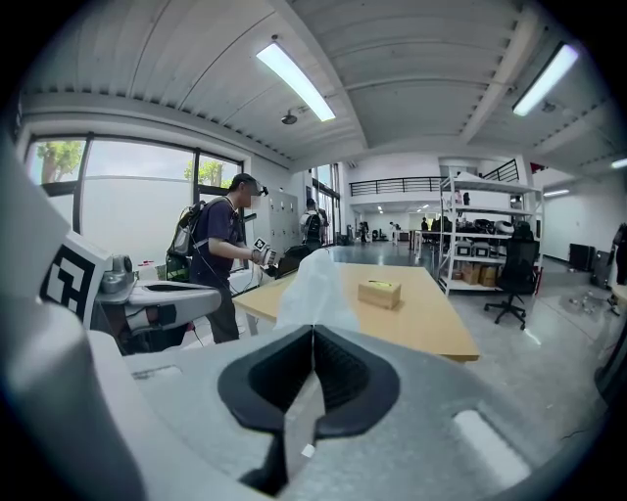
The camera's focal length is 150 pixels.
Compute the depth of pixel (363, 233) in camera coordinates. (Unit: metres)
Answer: 5.3
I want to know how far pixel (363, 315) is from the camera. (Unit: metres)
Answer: 0.5
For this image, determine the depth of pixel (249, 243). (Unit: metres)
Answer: 2.6
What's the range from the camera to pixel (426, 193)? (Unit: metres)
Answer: 3.9
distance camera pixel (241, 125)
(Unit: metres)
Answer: 1.7
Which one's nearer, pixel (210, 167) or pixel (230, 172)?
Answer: pixel (210, 167)
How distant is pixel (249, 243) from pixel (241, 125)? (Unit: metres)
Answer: 2.0
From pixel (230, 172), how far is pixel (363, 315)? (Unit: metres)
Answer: 3.0
